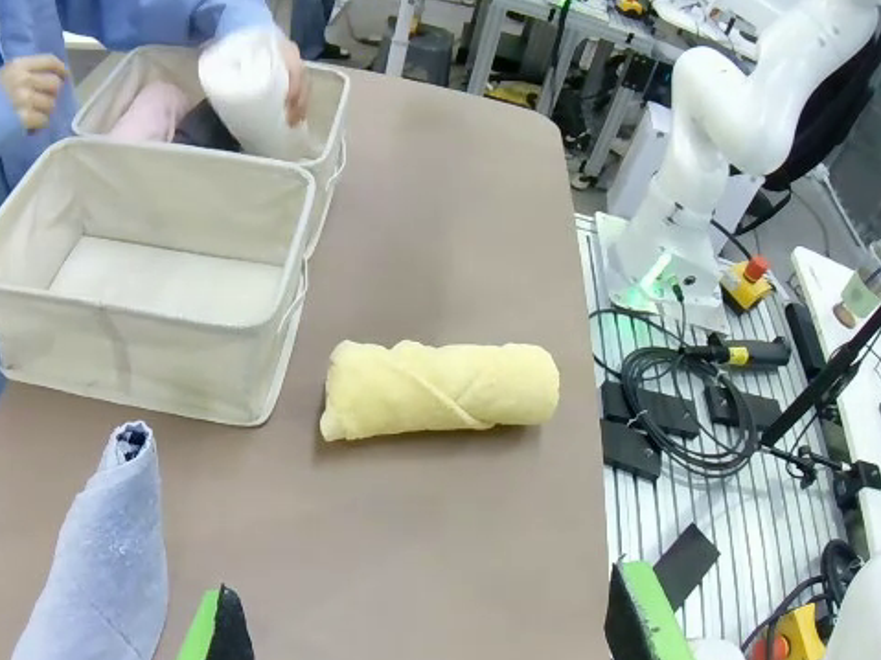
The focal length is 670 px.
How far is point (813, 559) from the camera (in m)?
0.786
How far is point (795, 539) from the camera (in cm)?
80.3
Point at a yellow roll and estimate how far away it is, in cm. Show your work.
Location: (409, 388)
Edge pixels: (326, 390), (558, 390)
Apparent size = 558 − 326 = 232 px
Real size ≈ 21.6 cm
Distance from the camera = focal length × real size ÷ apparent size = 670 × 21.6 ÷ 232 = 62.4 cm
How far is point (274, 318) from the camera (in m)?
0.517
